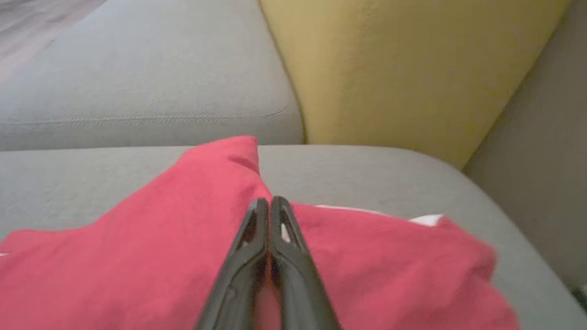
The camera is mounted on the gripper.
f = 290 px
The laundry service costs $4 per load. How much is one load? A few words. $4 per load
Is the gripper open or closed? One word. Closed
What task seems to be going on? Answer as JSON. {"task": "picking up or handling a cloth"}
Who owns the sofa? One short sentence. I can't tell who owns it from the photo.
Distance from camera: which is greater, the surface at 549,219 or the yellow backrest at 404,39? The surface at 549,219 is the farther one.
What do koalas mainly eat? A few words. Eucalyptus leaves
